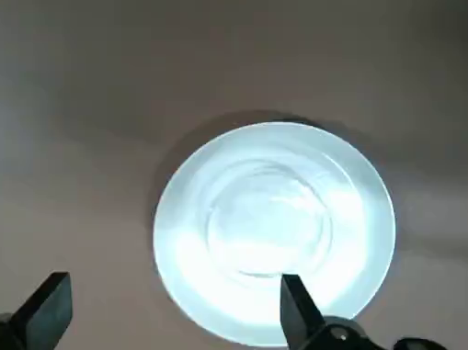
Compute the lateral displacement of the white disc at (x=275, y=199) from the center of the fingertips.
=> Right by 6.8 cm
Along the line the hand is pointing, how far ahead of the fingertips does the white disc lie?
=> About 12.8 cm
